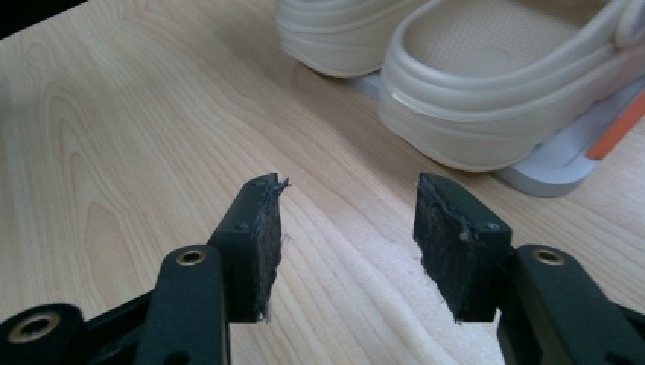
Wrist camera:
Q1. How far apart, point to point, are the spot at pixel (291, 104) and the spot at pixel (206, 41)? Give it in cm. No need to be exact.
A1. It comes to 13 cm.

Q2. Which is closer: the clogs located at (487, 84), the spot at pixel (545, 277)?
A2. The spot at pixel (545, 277) is nearer the lens.

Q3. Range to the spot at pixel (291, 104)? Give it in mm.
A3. 241 mm from the camera.

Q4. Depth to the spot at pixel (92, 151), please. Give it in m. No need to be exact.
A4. The spot at pixel (92, 151) sits about 0.25 m away.

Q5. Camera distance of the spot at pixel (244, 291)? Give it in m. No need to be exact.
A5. It's roughly 0.07 m from the lens.

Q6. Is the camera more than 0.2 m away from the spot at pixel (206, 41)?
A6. Yes

